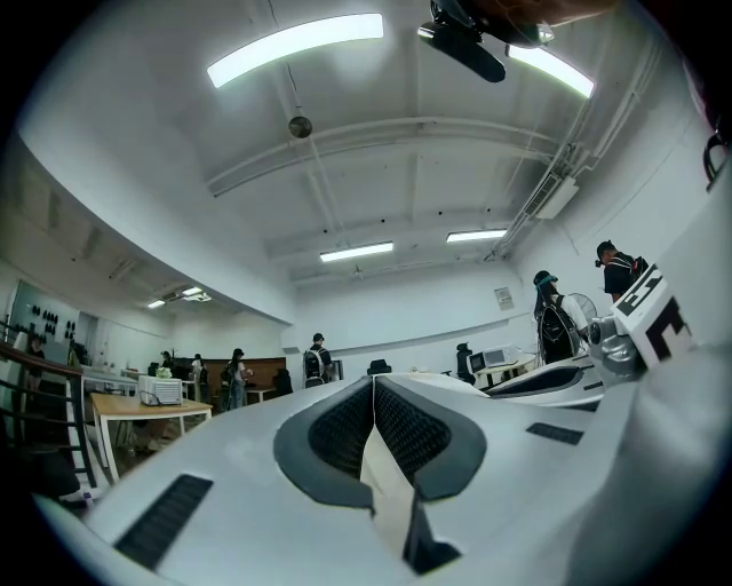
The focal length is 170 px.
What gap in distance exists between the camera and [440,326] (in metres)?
3.39

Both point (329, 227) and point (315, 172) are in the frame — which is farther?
point (329, 227)

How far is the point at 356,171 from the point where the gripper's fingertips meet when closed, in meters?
2.42

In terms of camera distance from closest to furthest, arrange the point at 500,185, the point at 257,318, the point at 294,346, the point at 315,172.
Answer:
1. the point at 315,172
2. the point at 500,185
3. the point at 294,346
4. the point at 257,318

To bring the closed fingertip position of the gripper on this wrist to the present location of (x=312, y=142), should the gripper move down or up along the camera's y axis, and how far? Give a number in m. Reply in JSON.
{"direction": "up", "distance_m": 1.392}

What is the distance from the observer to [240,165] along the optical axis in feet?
4.67

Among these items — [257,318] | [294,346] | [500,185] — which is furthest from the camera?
[257,318]

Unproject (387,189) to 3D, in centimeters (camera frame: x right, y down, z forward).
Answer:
(26.9, -145.0, 222.5)

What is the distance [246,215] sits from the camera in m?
2.19

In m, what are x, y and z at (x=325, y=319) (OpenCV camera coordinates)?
(-0.928, 0.616, 3.654)

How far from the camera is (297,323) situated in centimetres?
365.9

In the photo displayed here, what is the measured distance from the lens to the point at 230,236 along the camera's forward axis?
6.435 feet

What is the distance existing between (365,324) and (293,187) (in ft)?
9.11

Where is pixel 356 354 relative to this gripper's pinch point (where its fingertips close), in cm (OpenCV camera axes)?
(-25.4, 125.2, 334.5)

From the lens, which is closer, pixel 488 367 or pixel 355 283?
pixel 488 367

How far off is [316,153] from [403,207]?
1.59 m

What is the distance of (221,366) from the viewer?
131.32 inches

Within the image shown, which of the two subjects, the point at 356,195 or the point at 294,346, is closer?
the point at 356,195

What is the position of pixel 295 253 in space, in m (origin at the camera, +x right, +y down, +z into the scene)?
(-1.299, -0.685, 2.919)

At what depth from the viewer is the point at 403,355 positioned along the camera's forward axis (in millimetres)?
3353

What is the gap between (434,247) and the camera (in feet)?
11.38

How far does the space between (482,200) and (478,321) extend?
7.877ft

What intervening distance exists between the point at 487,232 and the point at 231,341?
596.3 centimetres

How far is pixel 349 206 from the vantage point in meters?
2.44

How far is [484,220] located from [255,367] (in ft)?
18.72

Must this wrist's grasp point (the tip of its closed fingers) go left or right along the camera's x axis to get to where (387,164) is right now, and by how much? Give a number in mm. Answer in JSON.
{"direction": "right", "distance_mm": 231}

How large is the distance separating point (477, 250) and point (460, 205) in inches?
55.59
